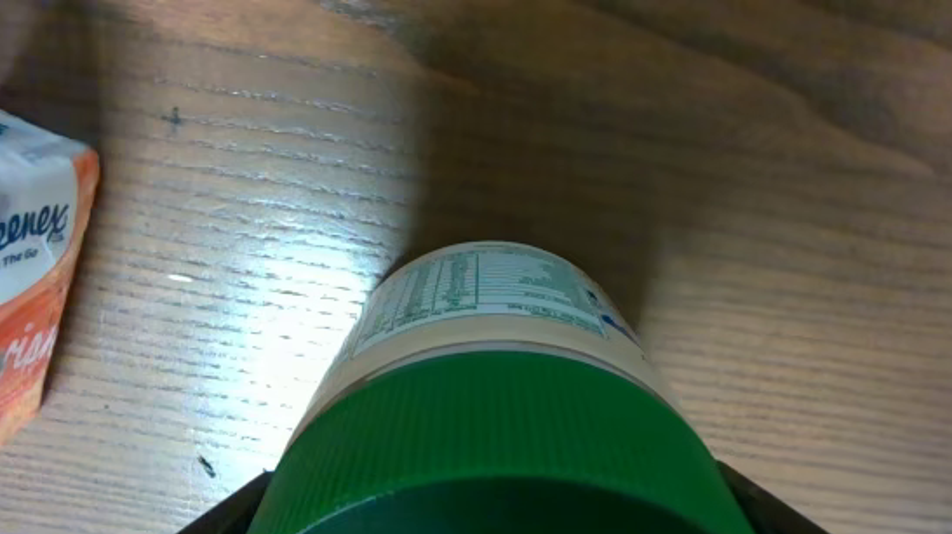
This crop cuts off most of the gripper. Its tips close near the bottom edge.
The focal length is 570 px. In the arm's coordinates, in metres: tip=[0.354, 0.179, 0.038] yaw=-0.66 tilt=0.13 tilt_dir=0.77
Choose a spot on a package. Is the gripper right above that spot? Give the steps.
Package: at (13, 174)
Spot straight below the gripper: (479, 392)
Gap right in the picture ≈ -0.080 m
Gap up in the picture ≈ 0.056 m
Picture right, in the arm's axes = (cos(yaw), sin(yaw)) = (cos(-0.66), sin(-0.66)) = (0.790, -0.613)
Picture up, in the arm's axes = (-sin(yaw), cos(yaw)) = (0.613, 0.790)
Move = gap right × picture right + gap up × picture up = -0.080 × (0.790, -0.613) + 0.056 × (0.613, 0.790) = (-0.029, 0.093) m
Goal = tip + move = (0.354, 0.179) + (-0.029, 0.093) = (0.325, 0.272) m
Distance to move = √((-0.029)² + 0.093²) = 0.097 m
Lined up (within 0.02 m)? 0.097 ≥ 0.02, so no
